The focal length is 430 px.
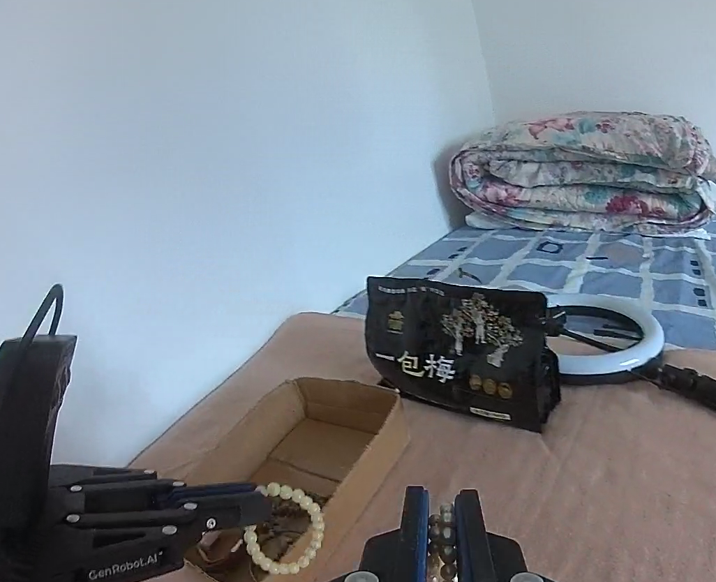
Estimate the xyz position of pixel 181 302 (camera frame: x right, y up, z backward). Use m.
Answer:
(-0.285, -0.007, -0.655)

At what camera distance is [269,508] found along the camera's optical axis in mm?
209

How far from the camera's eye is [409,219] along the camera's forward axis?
1.127 metres

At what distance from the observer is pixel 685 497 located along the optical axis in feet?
0.866

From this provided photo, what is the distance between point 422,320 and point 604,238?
0.748 meters

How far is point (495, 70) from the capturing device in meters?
1.428

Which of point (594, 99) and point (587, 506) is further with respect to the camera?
point (594, 99)

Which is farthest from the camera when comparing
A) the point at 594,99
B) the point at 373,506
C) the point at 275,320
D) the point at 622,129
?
the point at 594,99

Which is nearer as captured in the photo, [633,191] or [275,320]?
[275,320]

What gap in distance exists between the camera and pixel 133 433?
578mm

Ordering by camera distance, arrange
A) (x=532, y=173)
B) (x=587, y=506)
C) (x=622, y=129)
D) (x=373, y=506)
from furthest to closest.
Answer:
(x=532, y=173), (x=622, y=129), (x=373, y=506), (x=587, y=506)

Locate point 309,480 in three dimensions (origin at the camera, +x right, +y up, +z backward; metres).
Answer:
(-0.057, -0.199, -0.427)

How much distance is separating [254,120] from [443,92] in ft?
2.376

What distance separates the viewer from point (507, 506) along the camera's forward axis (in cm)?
32.8

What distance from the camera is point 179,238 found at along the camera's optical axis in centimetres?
64.9

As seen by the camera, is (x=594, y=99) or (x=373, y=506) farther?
(x=594, y=99)

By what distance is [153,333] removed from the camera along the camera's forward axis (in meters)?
0.617

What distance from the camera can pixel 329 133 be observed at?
88.3 centimetres

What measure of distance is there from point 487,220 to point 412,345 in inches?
31.68

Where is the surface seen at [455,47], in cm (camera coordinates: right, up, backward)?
(28.0, 84.5, -126.9)

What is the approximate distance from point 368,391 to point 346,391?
0.034 meters

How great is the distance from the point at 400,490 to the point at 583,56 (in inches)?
59.80

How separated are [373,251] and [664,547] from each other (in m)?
0.869
